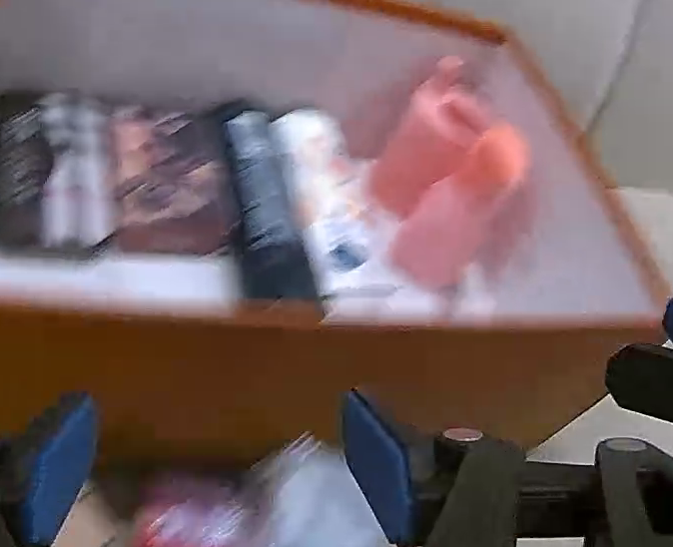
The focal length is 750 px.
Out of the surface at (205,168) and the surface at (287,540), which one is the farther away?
The surface at (205,168).
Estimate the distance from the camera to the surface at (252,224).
About 36.8 centimeters.
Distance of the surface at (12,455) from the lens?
About 10.3 centimeters.
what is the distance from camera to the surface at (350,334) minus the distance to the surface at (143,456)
About -4.8 centimeters.
